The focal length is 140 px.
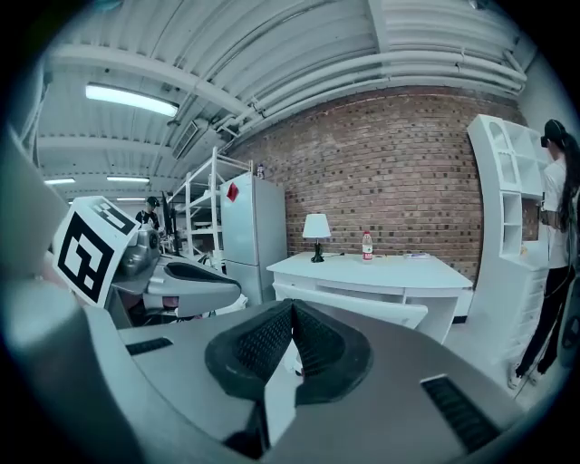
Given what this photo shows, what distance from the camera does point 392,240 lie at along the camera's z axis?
1.10m

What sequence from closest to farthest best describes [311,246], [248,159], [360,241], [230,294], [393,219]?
[230,294], [393,219], [360,241], [311,246], [248,159]

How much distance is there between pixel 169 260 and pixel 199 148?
2957 millimetres

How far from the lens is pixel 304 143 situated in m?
1.47

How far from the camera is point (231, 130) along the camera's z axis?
1721 millimetres

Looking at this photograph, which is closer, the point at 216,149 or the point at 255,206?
the point at 255,206

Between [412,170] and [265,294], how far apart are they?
1.84 m

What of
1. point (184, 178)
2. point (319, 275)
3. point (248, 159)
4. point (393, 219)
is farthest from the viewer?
point (184, 178)

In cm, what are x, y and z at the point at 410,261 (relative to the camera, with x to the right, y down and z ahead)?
(85.0, 20.7, 80.0)

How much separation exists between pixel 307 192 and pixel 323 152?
48.5 centimetres

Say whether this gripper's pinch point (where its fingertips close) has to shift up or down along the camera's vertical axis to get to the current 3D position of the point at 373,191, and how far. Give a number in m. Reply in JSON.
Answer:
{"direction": "up", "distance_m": 0.446}

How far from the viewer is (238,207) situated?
1.23 meters

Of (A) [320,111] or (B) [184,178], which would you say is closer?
(A) [320,111]

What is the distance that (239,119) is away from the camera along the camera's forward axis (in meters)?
1.46

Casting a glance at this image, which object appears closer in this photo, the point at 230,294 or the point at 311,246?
the point at 230,294

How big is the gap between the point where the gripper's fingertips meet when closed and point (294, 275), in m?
0.80

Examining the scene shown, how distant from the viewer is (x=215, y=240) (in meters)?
1.41

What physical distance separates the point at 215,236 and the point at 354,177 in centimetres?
161.6

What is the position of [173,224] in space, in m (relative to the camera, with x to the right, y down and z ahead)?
(-2.189, -0.160, 2.030)

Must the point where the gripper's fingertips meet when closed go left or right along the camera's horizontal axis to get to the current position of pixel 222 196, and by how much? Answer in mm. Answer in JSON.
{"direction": "left", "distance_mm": 757}

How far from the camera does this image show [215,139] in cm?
187.8

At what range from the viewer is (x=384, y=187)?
1.10 m

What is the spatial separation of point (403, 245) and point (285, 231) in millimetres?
1249

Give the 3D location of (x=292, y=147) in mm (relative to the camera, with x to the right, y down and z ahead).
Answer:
(-8, -1091, 1565)

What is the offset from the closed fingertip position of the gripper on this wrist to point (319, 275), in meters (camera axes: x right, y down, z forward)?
(0.164, 0.201, 0.671)

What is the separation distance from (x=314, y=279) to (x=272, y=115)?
197.7cm

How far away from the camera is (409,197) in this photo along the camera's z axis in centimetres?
99.0
